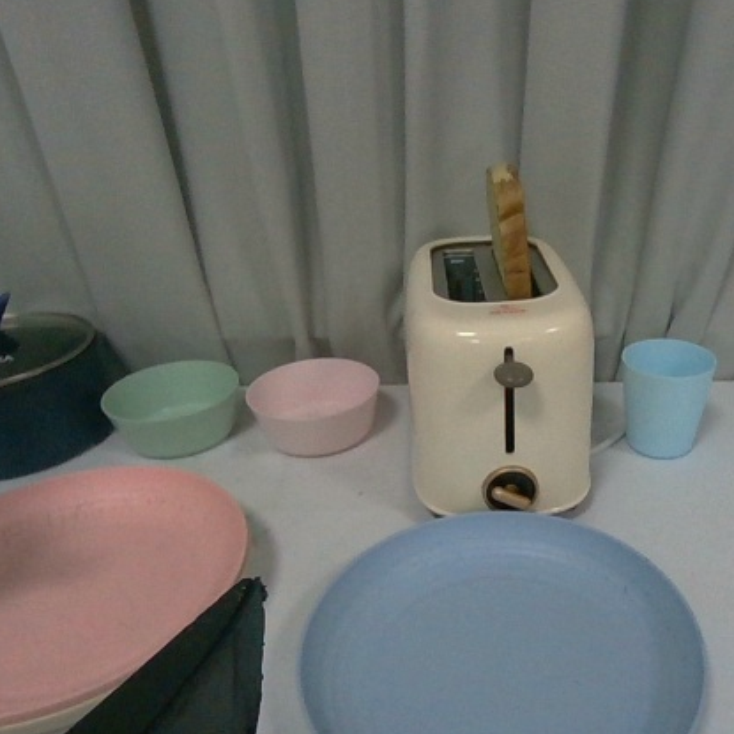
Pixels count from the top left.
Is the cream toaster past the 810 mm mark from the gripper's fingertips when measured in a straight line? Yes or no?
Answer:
No.
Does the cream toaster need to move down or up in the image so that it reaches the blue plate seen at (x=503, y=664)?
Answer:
down
